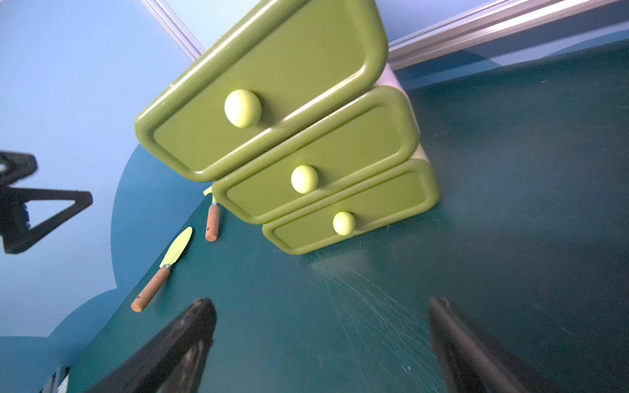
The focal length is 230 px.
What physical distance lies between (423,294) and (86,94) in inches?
28.52

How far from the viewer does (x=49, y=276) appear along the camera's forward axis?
492 millimetres

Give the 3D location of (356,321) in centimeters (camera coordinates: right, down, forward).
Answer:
(4.1, 11.1, 22.4)

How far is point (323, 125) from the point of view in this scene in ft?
0.550

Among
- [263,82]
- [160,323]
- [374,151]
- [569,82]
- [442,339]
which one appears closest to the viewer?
[442,339]

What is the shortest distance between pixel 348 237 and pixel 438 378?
0.141 metres

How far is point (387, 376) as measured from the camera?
0.186 meters

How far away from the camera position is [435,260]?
0.217 metres

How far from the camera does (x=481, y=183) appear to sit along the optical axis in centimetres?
23.4

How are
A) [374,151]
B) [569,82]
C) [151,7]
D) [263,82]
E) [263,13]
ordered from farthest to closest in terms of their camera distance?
[151,7] → [569,82] → [374,151] → [263,82] → [263,13]

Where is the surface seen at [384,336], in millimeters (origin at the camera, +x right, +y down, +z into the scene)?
(61, 114, 204)

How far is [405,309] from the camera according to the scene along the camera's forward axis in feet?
0.678

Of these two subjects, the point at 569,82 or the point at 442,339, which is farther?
the point at 569,82

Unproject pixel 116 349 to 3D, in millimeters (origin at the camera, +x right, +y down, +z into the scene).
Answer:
(-373, 268, 441)

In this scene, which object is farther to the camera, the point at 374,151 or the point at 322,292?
the point at 322,292

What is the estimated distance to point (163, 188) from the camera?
603 mm

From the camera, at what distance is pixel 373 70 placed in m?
0.137

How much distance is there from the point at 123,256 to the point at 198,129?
580mm

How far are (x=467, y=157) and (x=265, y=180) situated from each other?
0.228m

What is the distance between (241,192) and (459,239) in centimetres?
21.1

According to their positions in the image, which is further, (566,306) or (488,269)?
(488,269)

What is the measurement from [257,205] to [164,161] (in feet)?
0.292

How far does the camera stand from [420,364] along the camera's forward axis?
179 mm
